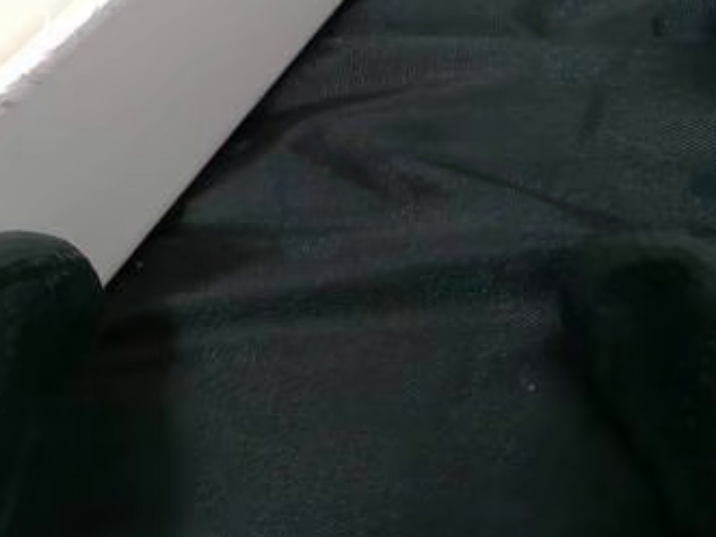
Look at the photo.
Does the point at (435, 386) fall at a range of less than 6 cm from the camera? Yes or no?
no
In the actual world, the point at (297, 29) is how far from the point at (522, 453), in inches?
3 in
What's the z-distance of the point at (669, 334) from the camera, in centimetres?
8 cm
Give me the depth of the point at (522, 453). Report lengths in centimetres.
10 cm
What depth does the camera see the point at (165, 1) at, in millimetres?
95 mm
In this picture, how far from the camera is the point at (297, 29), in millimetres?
129 mm
